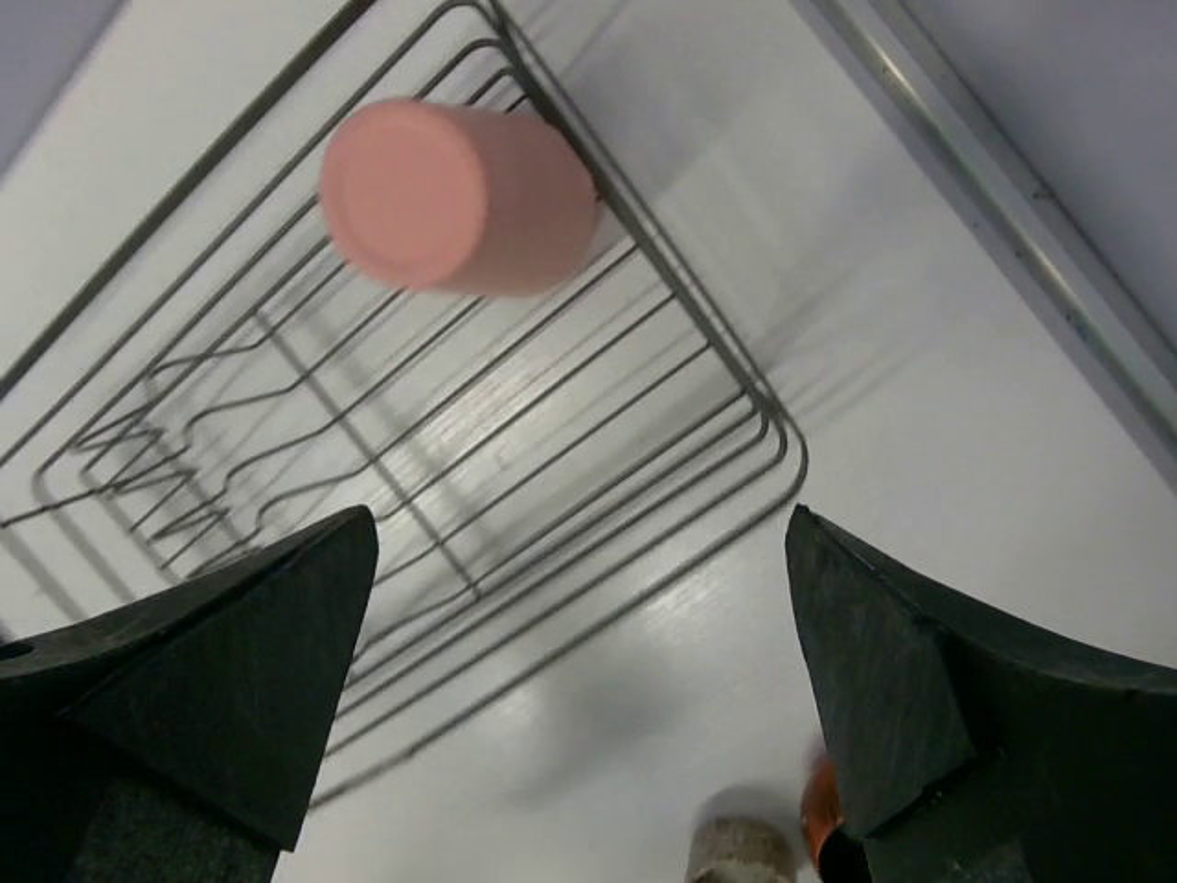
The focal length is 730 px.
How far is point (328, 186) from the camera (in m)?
0.24
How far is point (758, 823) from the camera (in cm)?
44.5
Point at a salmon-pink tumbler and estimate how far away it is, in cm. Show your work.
Pixel: (468, 201)
Edge pixels: (447, 289), (469, 108)
Size in pixels = √((469 - 447)² + (289 - 108)²) = 182 px
Actual size ≈ 6.3 cm
Distance = focal length · actual size / size in pixels = 730 · 6.3 / 182 = 25.3 cm
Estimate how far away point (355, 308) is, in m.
0.41
